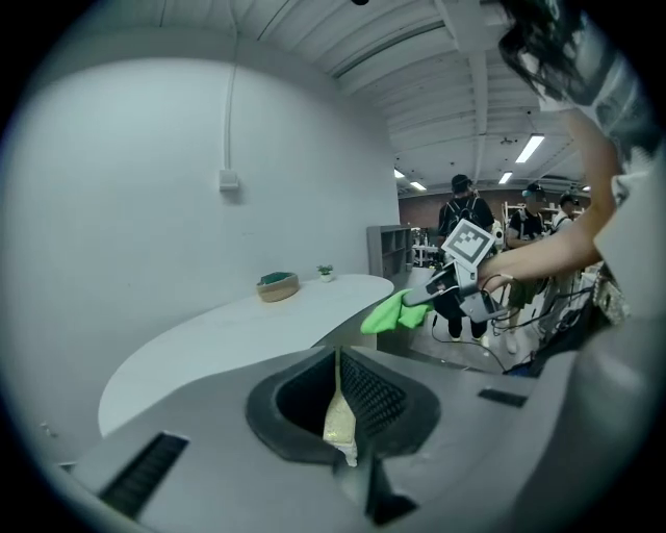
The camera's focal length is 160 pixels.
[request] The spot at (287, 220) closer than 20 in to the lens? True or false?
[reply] false
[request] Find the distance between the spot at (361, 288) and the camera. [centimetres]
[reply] 73.4
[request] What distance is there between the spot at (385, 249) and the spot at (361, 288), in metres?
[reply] 0.943
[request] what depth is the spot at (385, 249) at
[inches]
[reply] 60.7
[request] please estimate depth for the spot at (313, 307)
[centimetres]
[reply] 59.9
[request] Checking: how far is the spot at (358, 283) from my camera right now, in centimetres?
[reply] 80.7
